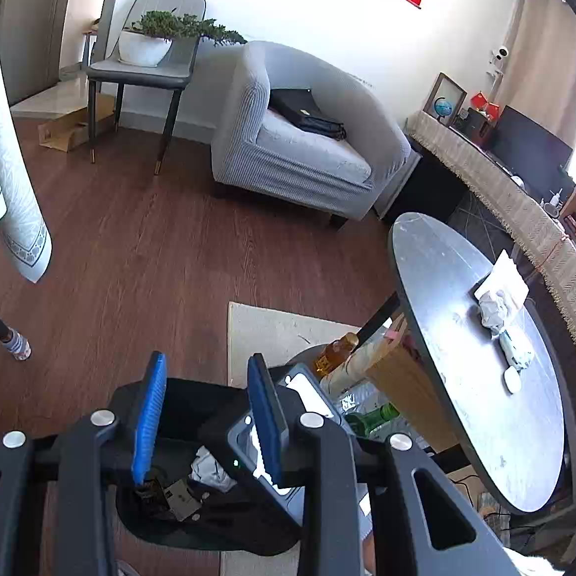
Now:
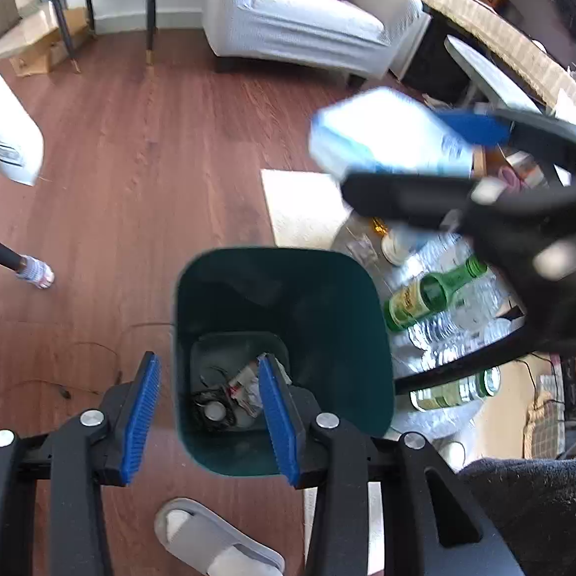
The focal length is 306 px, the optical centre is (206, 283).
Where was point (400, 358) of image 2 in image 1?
hidden
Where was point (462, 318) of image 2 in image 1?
hidden
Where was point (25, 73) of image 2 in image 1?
[47, 144]
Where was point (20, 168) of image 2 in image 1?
[30, 268]
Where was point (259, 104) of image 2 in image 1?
[243, 235]
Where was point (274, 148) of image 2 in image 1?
[245, 282]
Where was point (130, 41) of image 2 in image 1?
[145, 145]
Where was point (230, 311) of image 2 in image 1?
[174, 422]
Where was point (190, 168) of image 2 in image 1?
[168, 288]
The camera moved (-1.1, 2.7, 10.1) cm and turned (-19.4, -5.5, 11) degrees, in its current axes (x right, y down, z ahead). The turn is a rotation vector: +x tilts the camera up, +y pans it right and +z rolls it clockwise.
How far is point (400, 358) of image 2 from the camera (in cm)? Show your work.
Match in image 1: hidden, so can't triangulate
Depth by eye ≈ 42.7 cm
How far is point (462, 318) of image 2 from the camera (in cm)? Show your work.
Match in image 1: hidden, so can't triangulate
Depth by eye ≈ 31.9 cm
